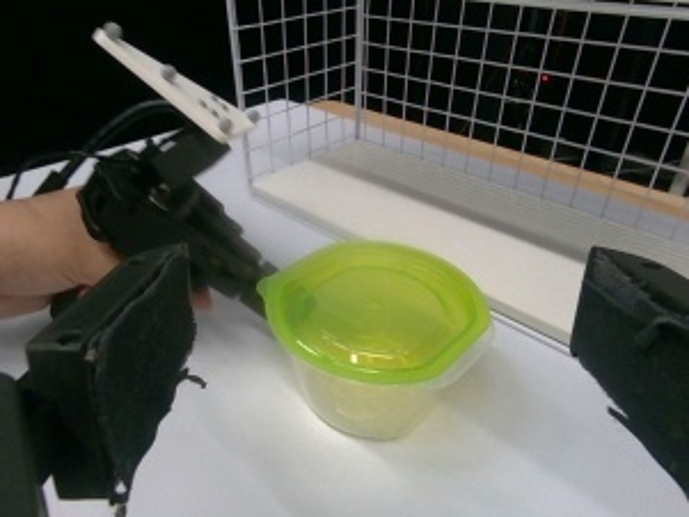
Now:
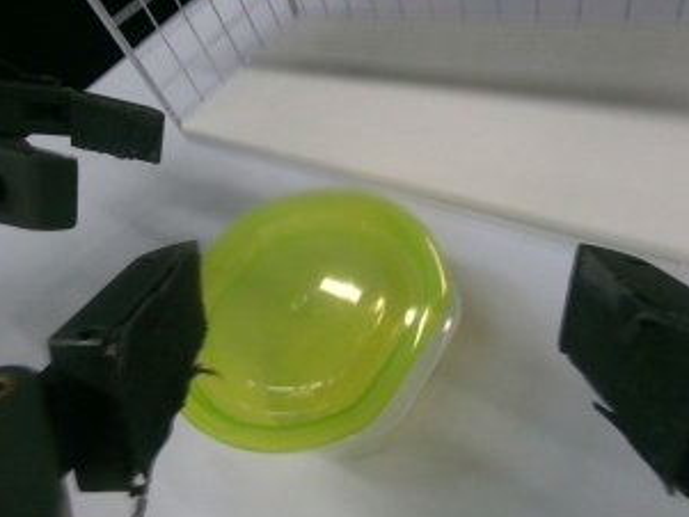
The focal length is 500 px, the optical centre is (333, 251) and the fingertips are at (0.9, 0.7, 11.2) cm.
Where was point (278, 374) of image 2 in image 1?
[349, 339]
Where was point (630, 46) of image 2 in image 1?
[604, 232]
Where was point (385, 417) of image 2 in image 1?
[440, 377]
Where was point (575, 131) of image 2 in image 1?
[563, 272]
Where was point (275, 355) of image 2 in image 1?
[351, 329]
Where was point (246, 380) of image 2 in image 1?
[322, 335]
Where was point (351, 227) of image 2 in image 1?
[416, 271]
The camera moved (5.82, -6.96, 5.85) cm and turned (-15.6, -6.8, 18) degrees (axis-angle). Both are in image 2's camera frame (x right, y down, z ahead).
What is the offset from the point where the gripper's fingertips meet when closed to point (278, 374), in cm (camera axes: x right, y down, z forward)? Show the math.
Match in image 1: (349, 339)
Lens distortion: small
Corrected for the turn = (349, 339) rotated by (15.6, 6.8, -18) degrees = (413, 185)
Disparity in y = 185 - 374 = -189 px
Pixels from centre = 185 - 251 = -66 px
Depth = (focal length * move down - pixels from centre * move ahead) / disparity = (500 * (-6.96) - (-66) * 5.85) / (-189) = (-3480 - (-386.1)) / (-189) = -3093.9 / (-189) = 16.4 cm
Right of the camera = (x - centre x) * depth / focal length = (278 - 333) * 16.4 / 500 = -1.8 cm
Down from the camera = (y - centre y) * depth / focal length = (374 - 251) * 16.4 / 500 = 4.0 cm
From the fingertips = (right, down, depth) - fingertips = (-1.8, 4.0, 16.4) - (0.9, 0.7, 11.2) = (-2.7, 3.3, 5.2) cm
Would closing now pinch that exact spot? no
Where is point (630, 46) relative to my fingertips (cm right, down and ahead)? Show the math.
Match in image 1: (604, 232)
Lens distortion: small
Corrected for the turn = (604, 232) rotated by (15.6, 6.8, -18) degrees = (665, -24)
Disparity in y = -24 - 46 = -70 px
Pixels from centre = -24 - 251 = -275 px
Depth = (focal length * move down - pixels from centre * move ahead) / disparity = (500 * (-6.96) - (-275) * 5.85) / (-70) = (-3480 - (-1608.75)) / (-70) = -1871.25 / (-70) = 26.7 cm
Right of the camera ~ 16.1 cm
Down from the camera ~ -11.1 cm
From the fingertips = (right, down, depth) - fingertips = (16.1, -11.1, 26.7) - (0.9, 0.7, 11.2) = (15.2, -11.8, 15.5) cm
Would closing now pinch that exact spot? no
